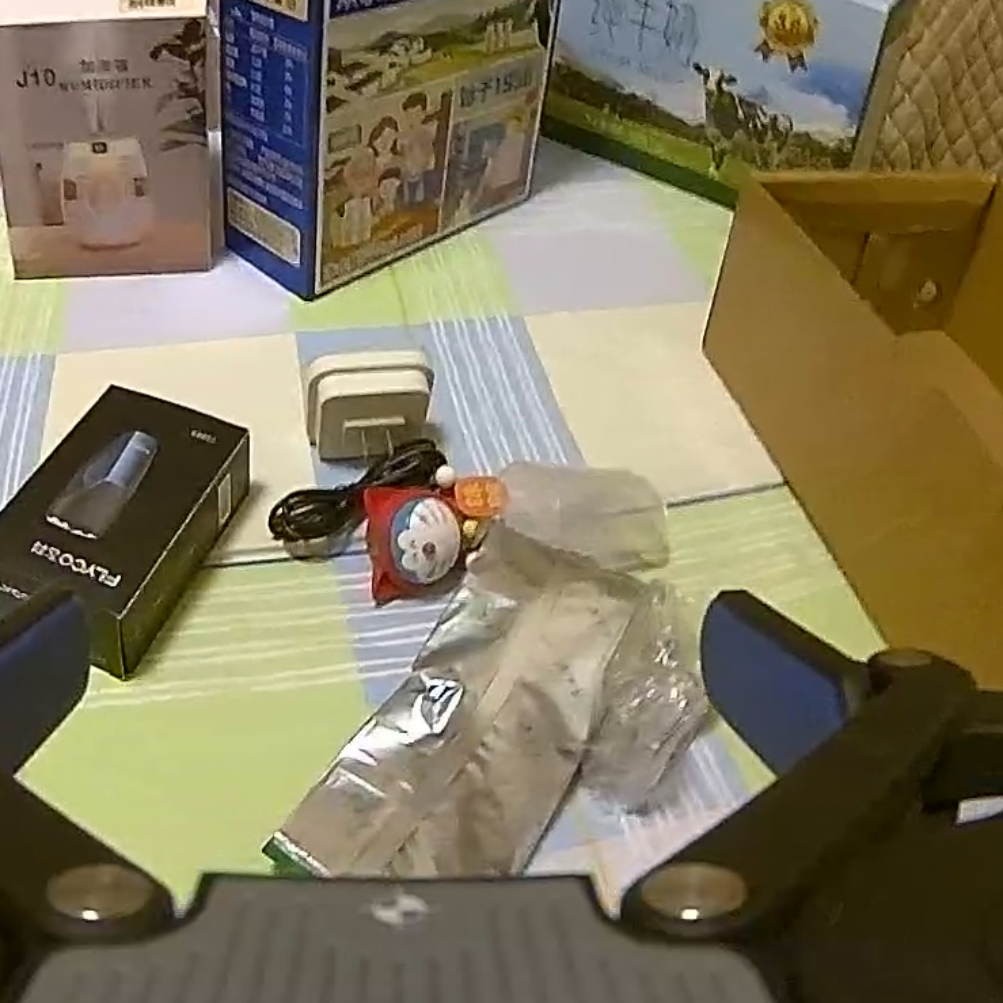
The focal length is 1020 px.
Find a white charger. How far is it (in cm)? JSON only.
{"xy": [368, 401], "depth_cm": 50.0}
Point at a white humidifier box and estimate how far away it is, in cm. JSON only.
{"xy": [101, 136], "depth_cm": 58.9}
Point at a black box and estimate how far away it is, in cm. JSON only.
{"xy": [114, 530], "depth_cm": 42.8}
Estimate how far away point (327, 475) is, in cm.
52.6
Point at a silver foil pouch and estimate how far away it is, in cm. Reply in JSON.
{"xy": [467, 747], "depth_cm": 35.3}
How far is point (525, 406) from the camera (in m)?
0.581
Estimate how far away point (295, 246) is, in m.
0.631
